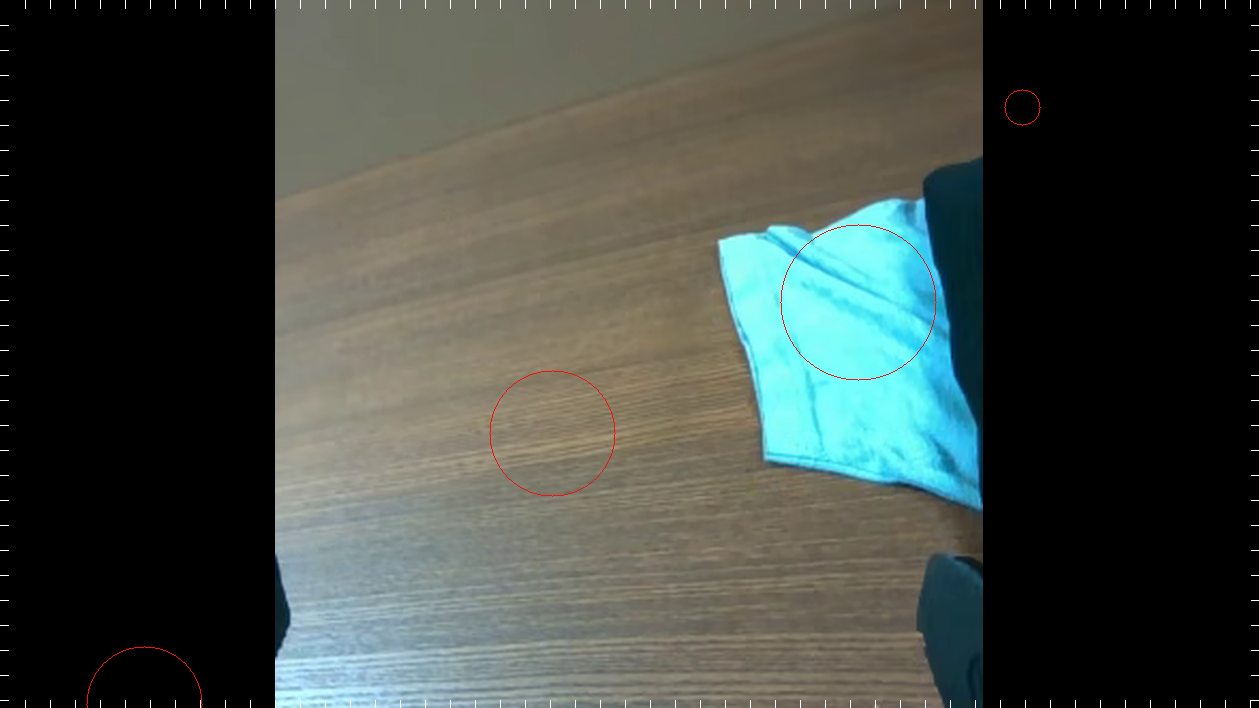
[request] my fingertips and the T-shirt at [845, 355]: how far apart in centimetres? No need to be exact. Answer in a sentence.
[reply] The fingertips are 23 cm from the T-shirt at [845, 355].
